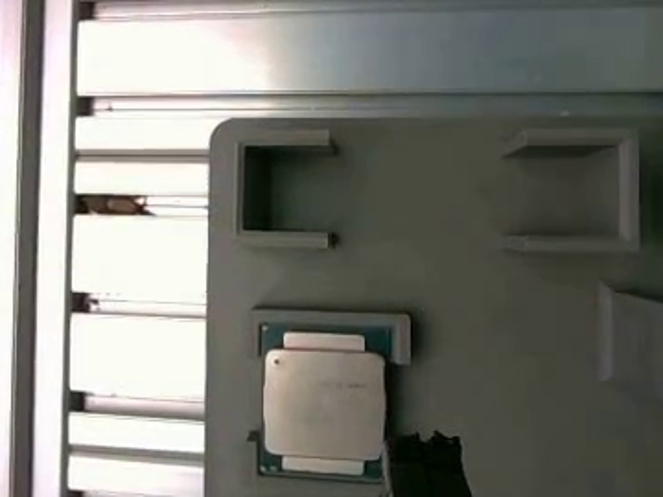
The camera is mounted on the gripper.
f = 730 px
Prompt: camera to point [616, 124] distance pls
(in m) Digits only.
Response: 0.270

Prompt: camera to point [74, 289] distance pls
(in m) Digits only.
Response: 0.289

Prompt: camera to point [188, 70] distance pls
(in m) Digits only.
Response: 0.283

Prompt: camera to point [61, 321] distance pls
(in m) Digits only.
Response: 0.288

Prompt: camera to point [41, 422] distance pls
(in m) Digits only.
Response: 0.292

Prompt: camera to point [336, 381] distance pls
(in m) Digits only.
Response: 0.262

